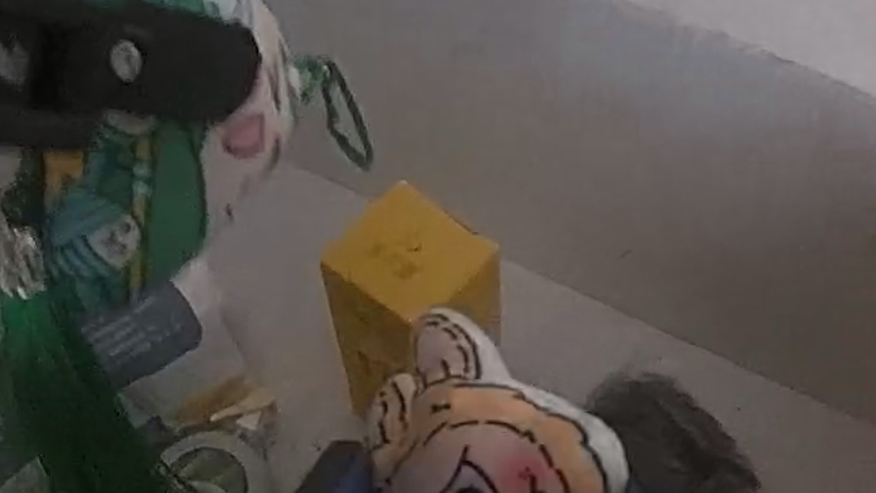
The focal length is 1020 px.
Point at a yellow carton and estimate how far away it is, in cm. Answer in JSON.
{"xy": [406, 256], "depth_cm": 23.3}
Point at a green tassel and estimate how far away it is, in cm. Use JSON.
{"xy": [59, 416], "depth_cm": 19.1}
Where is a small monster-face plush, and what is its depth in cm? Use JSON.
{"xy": [497, 482], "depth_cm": 12.7}
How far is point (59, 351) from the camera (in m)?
0.19
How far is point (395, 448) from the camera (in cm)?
13.7
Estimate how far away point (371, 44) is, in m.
0.29
